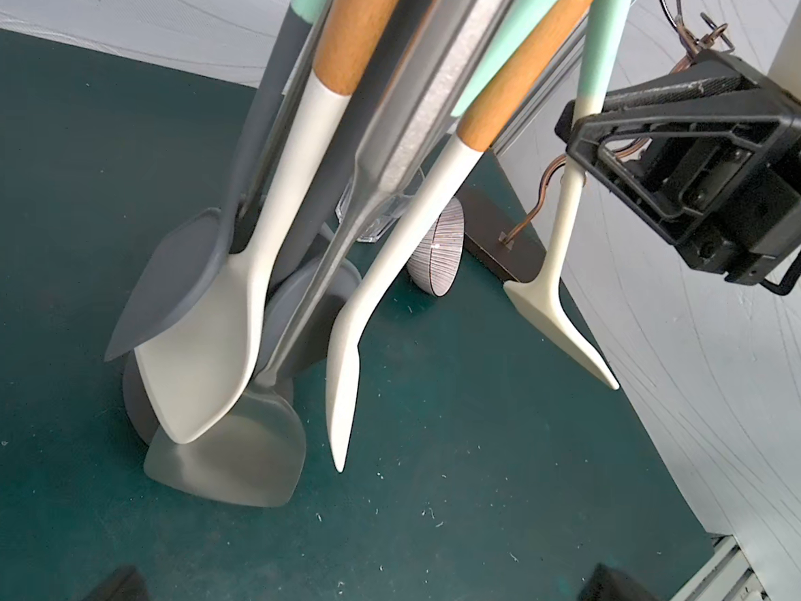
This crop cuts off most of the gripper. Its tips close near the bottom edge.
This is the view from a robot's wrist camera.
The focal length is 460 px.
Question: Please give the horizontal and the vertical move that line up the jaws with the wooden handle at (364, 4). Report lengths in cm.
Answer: left: 0.1 centimeters; up: 10.7 centimeters

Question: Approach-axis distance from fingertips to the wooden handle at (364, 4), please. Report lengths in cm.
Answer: 8.4 centimeters

